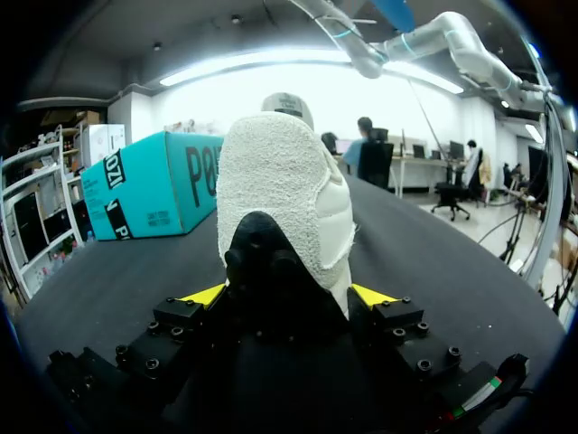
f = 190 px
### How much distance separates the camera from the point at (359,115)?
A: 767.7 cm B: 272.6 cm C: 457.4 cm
B

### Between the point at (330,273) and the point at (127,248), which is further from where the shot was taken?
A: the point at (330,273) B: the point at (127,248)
B

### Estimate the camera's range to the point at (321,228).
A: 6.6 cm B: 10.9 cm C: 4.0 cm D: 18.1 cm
A

